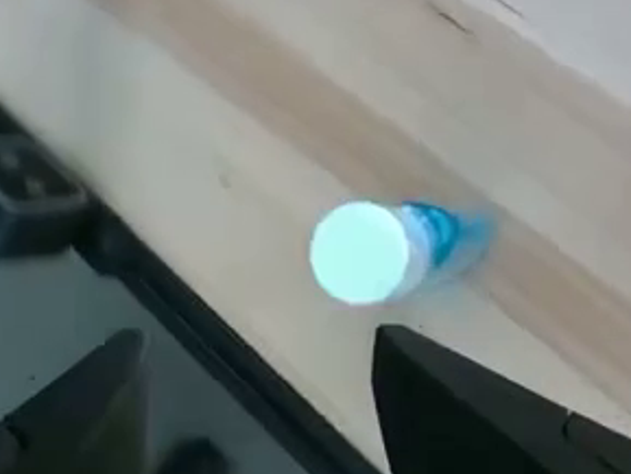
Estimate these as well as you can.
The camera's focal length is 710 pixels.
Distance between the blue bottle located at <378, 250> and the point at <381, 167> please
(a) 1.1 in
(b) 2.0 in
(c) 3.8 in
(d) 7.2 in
(c) 3.8 in
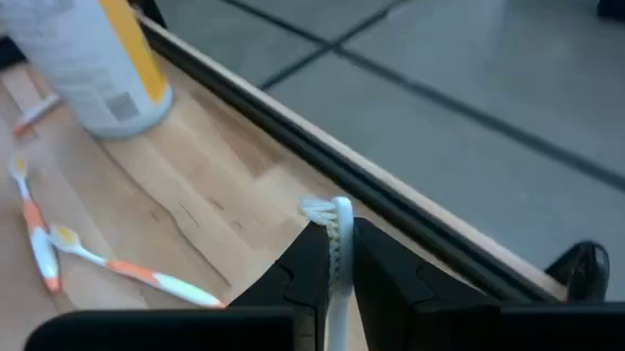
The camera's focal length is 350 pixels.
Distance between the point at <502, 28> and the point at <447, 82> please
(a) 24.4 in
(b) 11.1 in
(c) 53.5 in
(a) 24.4 in
